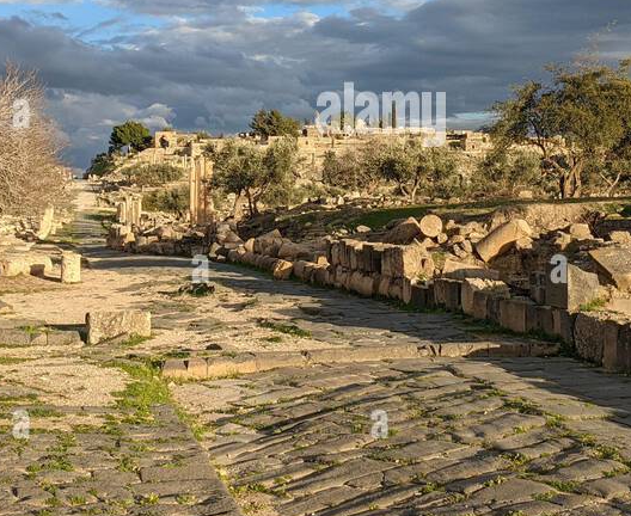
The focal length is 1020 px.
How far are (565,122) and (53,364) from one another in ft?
107

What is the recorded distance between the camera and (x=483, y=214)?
109ft

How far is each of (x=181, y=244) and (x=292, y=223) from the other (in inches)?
193

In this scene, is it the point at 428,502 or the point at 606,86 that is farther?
the point at 606,86

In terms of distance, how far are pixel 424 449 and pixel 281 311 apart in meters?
12.7

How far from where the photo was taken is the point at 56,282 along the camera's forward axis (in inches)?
1175

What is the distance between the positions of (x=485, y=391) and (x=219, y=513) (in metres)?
4.15

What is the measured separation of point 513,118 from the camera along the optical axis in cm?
4477

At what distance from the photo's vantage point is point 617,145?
45.1 meters

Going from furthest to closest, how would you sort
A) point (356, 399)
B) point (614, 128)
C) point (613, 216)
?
point (614, 128)
point (613, 216)
point (356, 399)

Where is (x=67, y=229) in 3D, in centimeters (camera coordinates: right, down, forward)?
(-1771, -211, 7447)

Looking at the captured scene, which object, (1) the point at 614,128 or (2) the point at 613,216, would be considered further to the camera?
(1) the point at 614,128

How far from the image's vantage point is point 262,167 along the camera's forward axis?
61375mm

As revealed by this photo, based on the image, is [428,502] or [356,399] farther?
[356,399]

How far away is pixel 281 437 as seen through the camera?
413 inches

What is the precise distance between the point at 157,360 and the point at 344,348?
9.00ft

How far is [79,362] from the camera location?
15.2 metres

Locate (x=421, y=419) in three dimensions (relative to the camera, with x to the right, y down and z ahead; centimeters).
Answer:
(106, 160, 1023)

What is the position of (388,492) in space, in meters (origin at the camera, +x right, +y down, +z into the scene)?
(0.58, 1.80, 8.02)

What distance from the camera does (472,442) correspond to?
9029 millimetres

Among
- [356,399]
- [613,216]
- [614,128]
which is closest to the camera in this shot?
[356,399]

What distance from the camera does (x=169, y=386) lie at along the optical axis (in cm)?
1361

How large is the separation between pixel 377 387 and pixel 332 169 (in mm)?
67033
